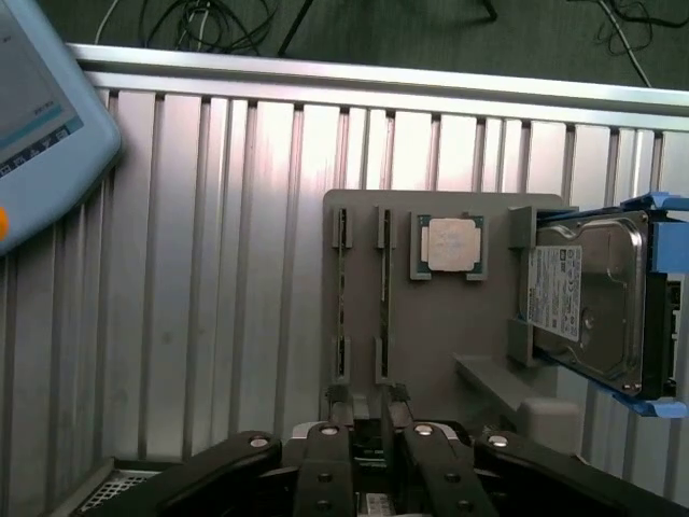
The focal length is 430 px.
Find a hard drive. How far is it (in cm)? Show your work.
Position in the image: (601, 311)
Opposite edges: (599, 383), (606, 211)
Apparent size = sqrt((606 - 599)**2 + (383 - 211)**2) = 172 px
Actual size ~ 10.3 cm
Depth = focal length * actual size / apparent size = 430 * 10.3 / 172 = 25.8 cm
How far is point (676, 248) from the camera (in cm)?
21.3
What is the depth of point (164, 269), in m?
0.368
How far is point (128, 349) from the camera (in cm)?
36.8
